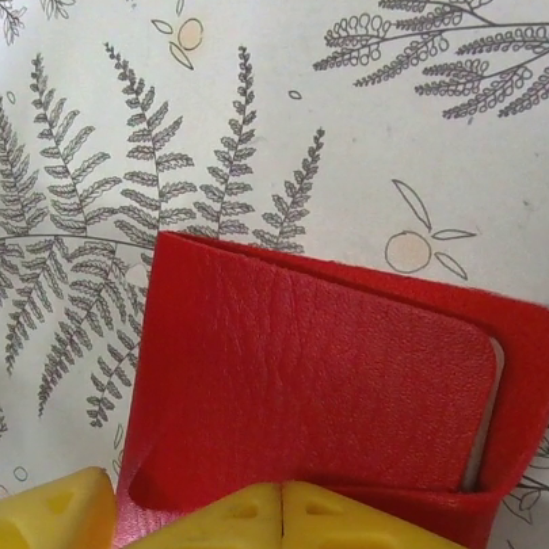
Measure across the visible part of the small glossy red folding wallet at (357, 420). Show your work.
Physical size: about 8.1 cm
Endpoints: (135, 387), (536, 448)
Size in the image = sqrt((536 - 135)^2 + (448 - 387)^2) = 406 px
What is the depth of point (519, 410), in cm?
8.4
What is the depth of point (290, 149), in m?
0.110
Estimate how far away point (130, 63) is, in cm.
13.2
